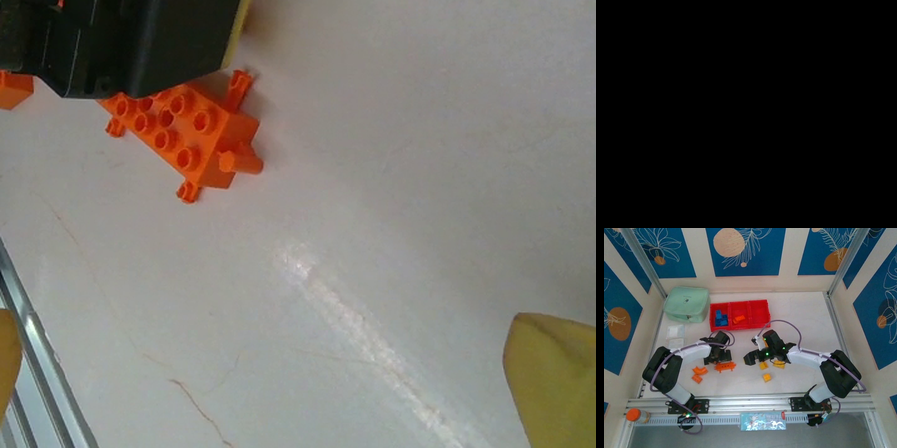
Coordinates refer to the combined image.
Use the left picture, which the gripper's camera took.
[request] Advance the TCP 5 centimeters along its approach direction: would it remain short of the orange studded plate seen at <185, 127>?
[reply] yes
[request] what's the side-to-side gap from the fingers to the orange studded plate seen at <185, 127>
[centimetres] Use signs: + is left.
[reply] 3.1
